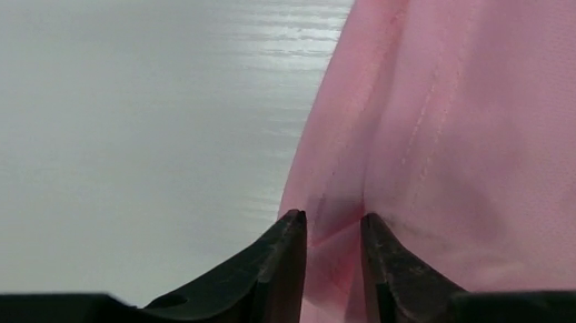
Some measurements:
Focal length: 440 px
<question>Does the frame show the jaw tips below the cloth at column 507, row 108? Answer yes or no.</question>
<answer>Yes.</answer>
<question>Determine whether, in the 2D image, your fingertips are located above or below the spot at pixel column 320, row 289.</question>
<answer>Above.</answer>
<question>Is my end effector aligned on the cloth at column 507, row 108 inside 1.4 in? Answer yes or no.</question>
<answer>No.</answer>
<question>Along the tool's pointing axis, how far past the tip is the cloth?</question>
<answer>0.5 in.</answer>
